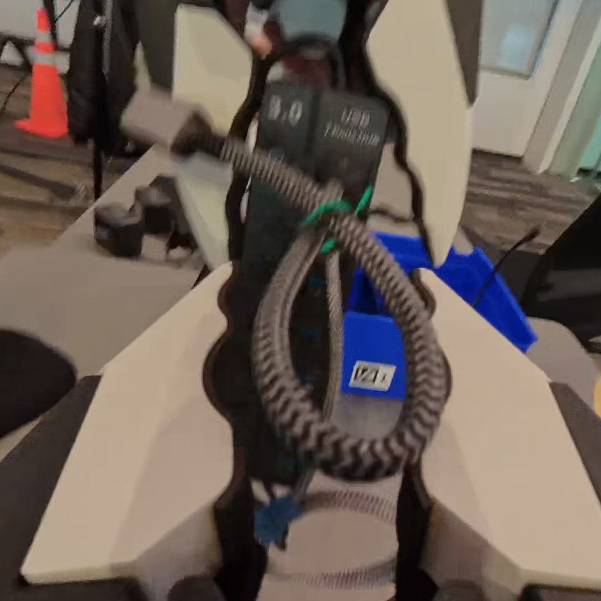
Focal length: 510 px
how much farther pixel (x=569, y=68) is than the blue bin @ (x=475, y=285) - 3961 mm.
farther item, the hub @ (x=323, y=120) vs pixel (x=240, y=488) - The hub @ (x=323, y=120).
distance between the blue bin @ (x=475, y=285) and the hub @ (x=323, y=120) - 513 mm.
estimated depth of pixel (x=8, y=320) - 542 mm.
pixel (x=337, y=252) depth from viewpoint - 174 mm.
pixel (x=63, y=412) distance from lens - 86 mm.
pixel (x=524, y=213) camera depth - 3745 mm.
